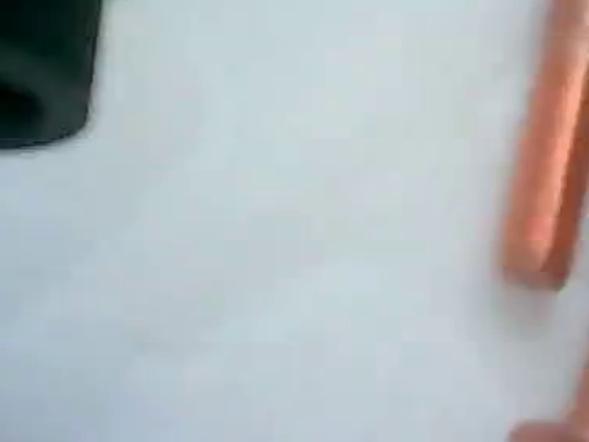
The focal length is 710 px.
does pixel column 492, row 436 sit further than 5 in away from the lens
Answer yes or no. yes
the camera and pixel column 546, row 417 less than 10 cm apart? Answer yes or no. no
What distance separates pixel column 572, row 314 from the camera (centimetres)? 20.9 cm
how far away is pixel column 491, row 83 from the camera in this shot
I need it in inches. 7.5 in
